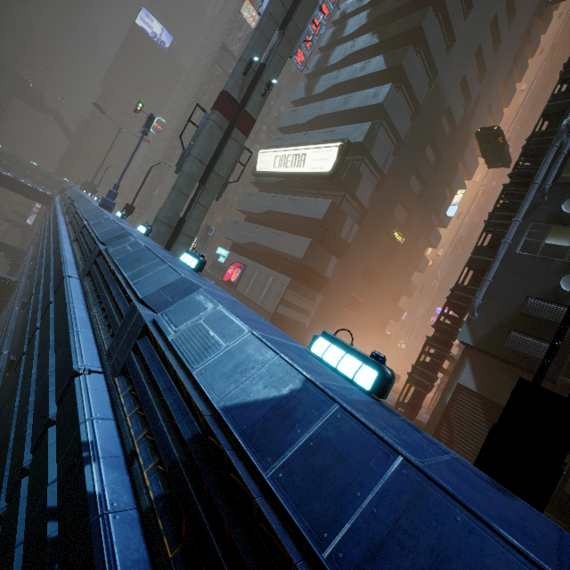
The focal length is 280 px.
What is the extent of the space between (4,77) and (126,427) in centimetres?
9610

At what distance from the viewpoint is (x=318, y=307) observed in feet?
71.7

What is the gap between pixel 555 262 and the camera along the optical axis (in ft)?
32.7

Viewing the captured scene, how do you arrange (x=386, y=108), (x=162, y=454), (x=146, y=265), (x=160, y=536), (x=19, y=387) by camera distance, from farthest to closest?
(x=386, y=108), (x=19, y=387), (x=146, y=265), (x=162, y=454), (x=160, y=536)

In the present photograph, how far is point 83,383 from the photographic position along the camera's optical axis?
184 inches

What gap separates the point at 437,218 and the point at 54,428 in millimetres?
33211

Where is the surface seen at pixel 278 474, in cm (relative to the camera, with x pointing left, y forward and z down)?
(5, 231, 154)

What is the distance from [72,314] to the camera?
689 cm

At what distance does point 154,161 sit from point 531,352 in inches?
3209

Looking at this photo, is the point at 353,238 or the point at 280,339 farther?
the point at 353,238

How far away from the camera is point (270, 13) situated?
46.7 ft

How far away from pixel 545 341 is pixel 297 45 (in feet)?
59.9

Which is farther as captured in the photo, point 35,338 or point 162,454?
point 35,338

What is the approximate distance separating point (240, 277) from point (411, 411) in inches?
601

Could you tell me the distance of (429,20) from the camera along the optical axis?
65.1 ft

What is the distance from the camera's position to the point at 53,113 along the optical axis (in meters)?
69.1

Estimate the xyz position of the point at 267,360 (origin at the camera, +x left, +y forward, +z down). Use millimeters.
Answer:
(206, 3375, 891)

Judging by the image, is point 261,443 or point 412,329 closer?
point 261,443

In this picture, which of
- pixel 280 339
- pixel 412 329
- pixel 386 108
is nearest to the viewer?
pixel 280 339

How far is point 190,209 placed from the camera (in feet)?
47.9

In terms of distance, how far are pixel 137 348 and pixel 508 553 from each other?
4976mm

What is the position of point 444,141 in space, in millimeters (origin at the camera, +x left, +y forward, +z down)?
(-14313, 25516, -12877)

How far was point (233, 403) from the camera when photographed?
2.99 metres
